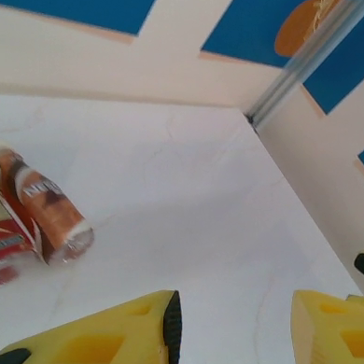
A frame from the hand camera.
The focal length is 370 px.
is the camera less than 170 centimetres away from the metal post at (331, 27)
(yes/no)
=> yes
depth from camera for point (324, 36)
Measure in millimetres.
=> I'd say 720 millimetres.
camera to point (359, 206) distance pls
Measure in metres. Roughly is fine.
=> 0.71 metres, roughly.
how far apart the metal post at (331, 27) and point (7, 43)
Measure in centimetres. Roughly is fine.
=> My estimate is 59 centimetres.
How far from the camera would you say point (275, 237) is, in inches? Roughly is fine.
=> 25 inches or so.
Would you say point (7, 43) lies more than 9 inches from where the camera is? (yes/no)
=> yes
